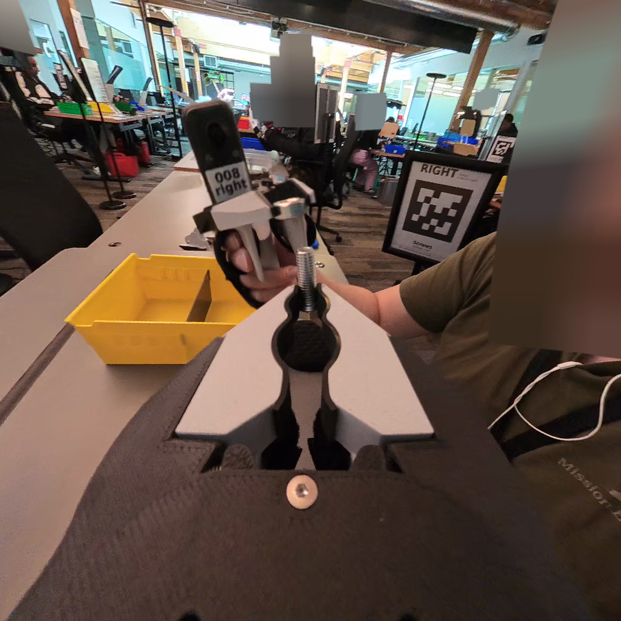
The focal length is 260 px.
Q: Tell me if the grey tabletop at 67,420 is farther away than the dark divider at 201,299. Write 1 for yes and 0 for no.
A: 0
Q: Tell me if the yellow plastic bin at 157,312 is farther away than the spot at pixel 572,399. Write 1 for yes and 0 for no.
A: 1
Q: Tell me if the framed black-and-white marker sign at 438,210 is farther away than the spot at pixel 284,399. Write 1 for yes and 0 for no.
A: 1
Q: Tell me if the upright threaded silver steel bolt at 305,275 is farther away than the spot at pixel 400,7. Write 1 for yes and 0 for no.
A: 0
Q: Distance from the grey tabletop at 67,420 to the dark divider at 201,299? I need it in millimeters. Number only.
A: 255
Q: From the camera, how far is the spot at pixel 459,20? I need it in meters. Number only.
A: 4.455
